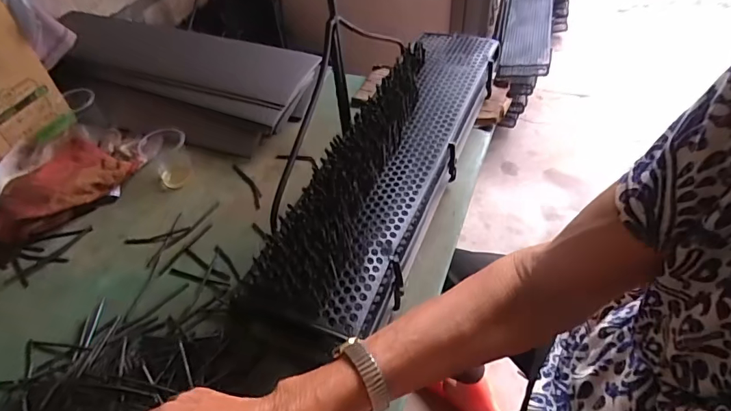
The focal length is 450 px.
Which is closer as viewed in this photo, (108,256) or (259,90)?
(108,256)

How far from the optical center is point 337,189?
51.5 cm

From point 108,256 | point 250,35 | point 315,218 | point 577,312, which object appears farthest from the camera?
point 250,35

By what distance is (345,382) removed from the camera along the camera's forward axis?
0.327 m

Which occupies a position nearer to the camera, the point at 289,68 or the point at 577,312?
the point at 577,312

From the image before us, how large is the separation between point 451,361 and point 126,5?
1414mm

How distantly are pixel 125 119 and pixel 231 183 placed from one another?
0.294 m

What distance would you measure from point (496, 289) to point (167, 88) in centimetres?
70.2

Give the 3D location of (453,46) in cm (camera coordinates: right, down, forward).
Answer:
(15.3, -27.7, 77.9)

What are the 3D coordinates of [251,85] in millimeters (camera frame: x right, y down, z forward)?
(-234, -247, 919)

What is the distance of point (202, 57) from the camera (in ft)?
2.935

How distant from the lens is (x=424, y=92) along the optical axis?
2.228 feet

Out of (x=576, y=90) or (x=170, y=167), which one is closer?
(x=170, y=167)

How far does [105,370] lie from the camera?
49.3 centimetres

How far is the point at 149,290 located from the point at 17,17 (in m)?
0.527

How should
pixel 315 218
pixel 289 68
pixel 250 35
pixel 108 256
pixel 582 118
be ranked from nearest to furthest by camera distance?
pixel 315 218 → pixel 108 256 → pixel 289 68 → pixel 250 35 → pixel 582 118

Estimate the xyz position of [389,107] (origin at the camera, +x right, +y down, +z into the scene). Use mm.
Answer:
(35, -139, 637)

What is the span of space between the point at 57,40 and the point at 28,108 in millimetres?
139

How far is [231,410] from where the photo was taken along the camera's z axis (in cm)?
31.7

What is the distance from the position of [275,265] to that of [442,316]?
0.184 m

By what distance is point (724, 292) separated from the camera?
8.97 inches

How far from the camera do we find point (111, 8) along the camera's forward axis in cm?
128.4

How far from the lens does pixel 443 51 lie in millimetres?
772
